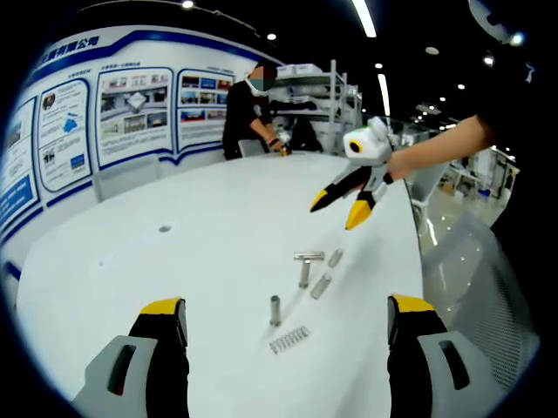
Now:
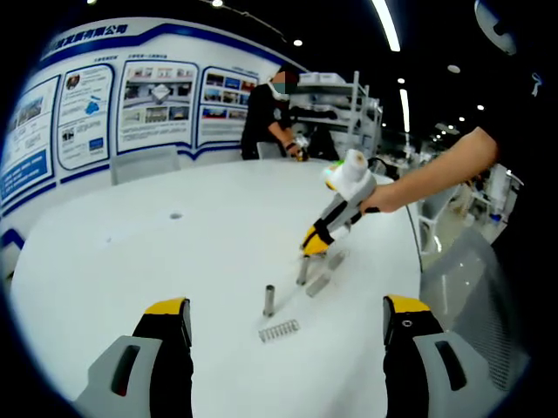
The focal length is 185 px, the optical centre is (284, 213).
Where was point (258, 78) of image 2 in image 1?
[234, 76]
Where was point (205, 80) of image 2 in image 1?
[180, 83]
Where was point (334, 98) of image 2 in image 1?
[312, 89]
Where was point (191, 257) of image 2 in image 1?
[187, 272]
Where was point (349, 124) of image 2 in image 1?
[329, 113]
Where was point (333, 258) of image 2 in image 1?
[332, 255]
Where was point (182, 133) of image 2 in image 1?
[162, 140]
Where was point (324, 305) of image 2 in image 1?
[330, 306]
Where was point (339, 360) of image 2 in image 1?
[353, 359]
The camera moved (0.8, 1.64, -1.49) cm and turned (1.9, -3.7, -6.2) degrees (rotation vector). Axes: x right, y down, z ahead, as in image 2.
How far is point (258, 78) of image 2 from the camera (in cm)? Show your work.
In image 1: (234, 76)
Lens distortion: too large to triangulate
Estimated depth: about 229.9 cm
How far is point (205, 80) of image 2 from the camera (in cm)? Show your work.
In image 1: (180, 83)
Lens distortion: too large to triangulate
Estimated depth: about 171.1 cm
